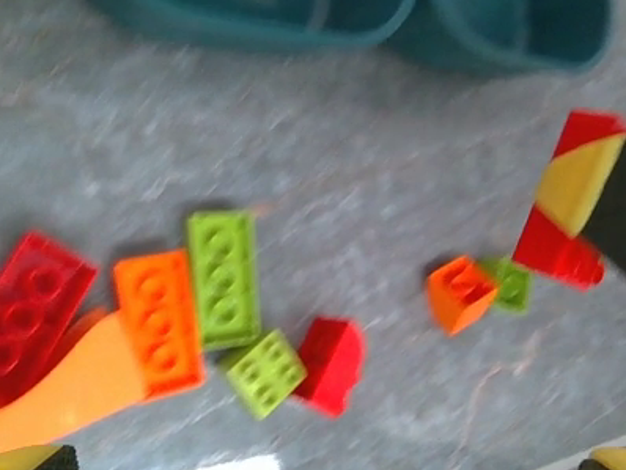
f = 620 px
Question: How far from the camera would you say point (617, 135) is in mm? A rough figure will do. Tell me briefly.
Answer: The camera is 215 millimeters from point (617, 135).

Question: What's the camera depth reading for point (423, 404) in mm? A rough figure will do. Tell me briefly.
Answer: 384 millimeters.

Question: Between point (46, 466) and point (132, 157), which is nearer the lens? Tell me briefly.
Answer: Point (46, 466) is in front.

Question: How far off is point (466, 225) from whoever took this picture in mm? A rough figure will do. Tell me briefly.
Answer: Roughly 408 millimeters from the viewpoint.

Question: Depth of point (315, 352) from the viewer in mm? A rough figure will do. Tell me briefly.
Answer: It's about 324 millimeters away.

Question: If you measured straight from point (617, 135) to point (315, 352) with a ruler, what would you get in mm? A rough figure will do. Tell me briefly.
Answer: Roughly 180 millimeters.

